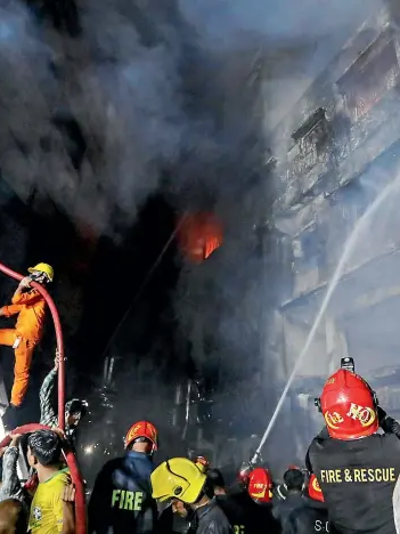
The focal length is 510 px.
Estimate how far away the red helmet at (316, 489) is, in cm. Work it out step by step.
Edges: (311, 474), (320, 502)
Actual size ≈ 19.6 cm
Size in pixels = √((320 − 311)² + (502 − 474)²) = 29 px
Depth = focal length × actual size / size in pixels = 510 × 19.6 / 29 = 344.7 cm
